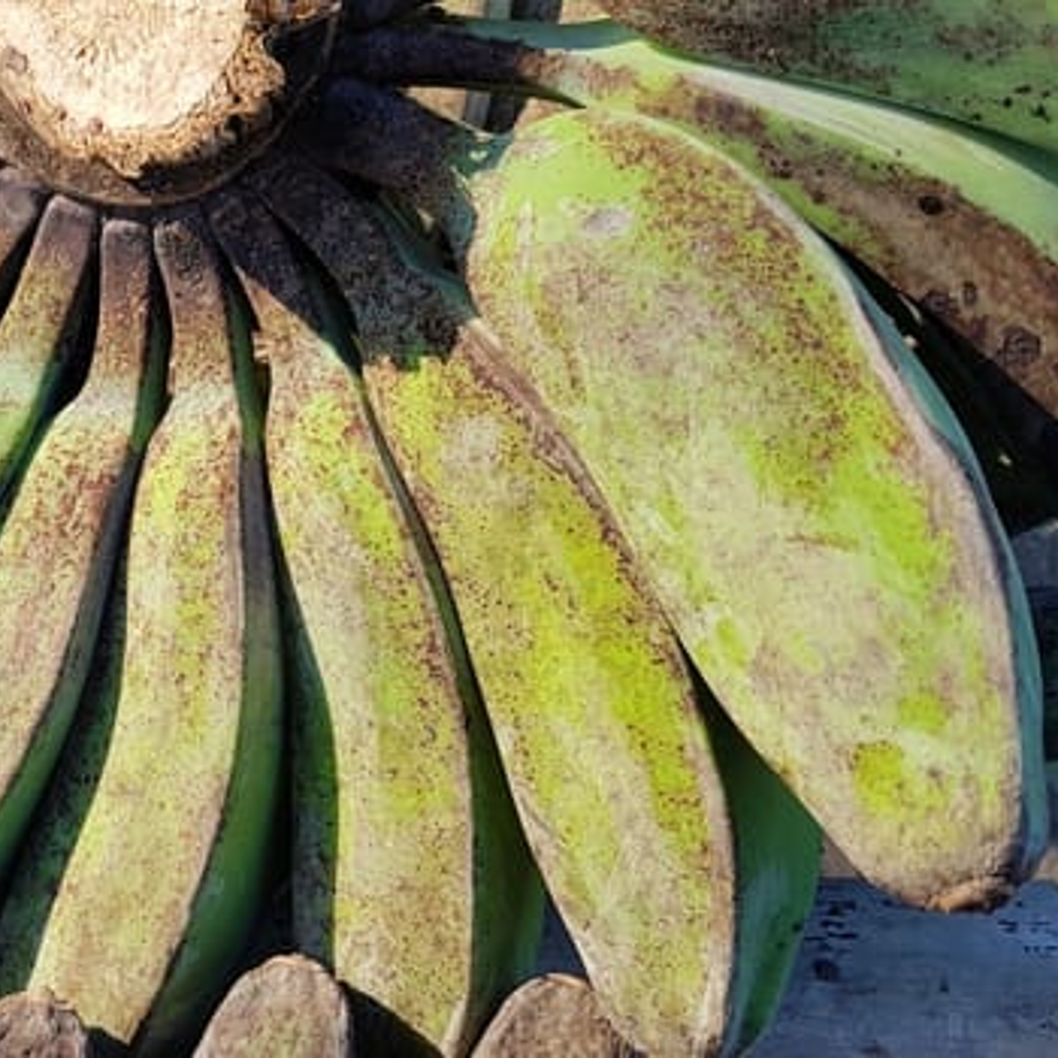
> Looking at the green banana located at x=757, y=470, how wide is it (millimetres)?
56 mm
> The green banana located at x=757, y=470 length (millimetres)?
173 mm
